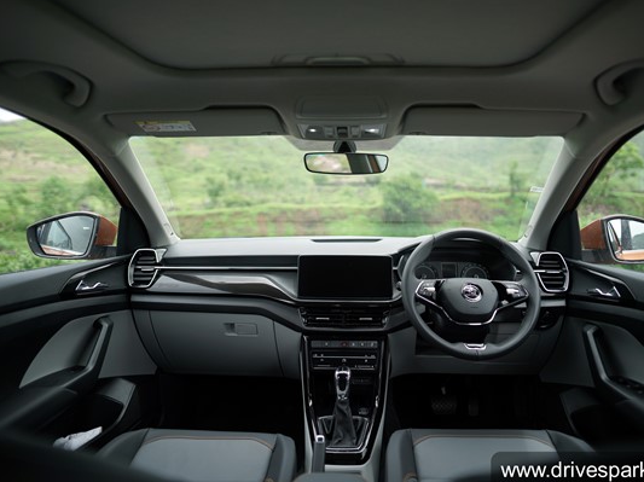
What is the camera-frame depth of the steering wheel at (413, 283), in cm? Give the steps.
Opposite edges: (401, 293), (540, 293)
Physical size parallel to the image plane ≈ 38.8 cm
Size in pixels = 540 - 401 = 139 px
Focal length ≈ 400 px
Depth = focal length * physical size / size in pixels = 400 * 38.8 / 139 = 111.7 cm
